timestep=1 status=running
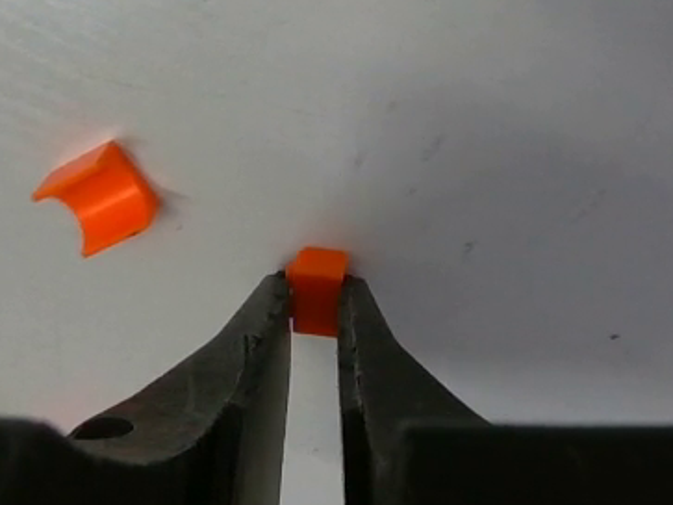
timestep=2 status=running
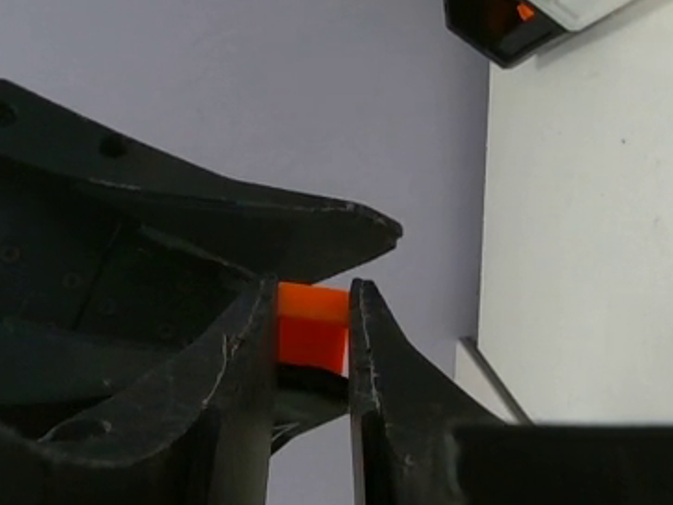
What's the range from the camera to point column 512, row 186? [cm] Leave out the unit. 71
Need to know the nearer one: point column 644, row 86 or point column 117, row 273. point column 117, row 273
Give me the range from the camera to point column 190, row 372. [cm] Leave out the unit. 9
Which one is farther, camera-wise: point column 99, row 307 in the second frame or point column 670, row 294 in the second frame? point column 670, row 294 in the second frame
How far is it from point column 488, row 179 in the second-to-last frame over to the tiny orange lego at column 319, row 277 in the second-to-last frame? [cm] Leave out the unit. 4
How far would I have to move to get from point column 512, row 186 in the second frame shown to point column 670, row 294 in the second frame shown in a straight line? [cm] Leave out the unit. 25
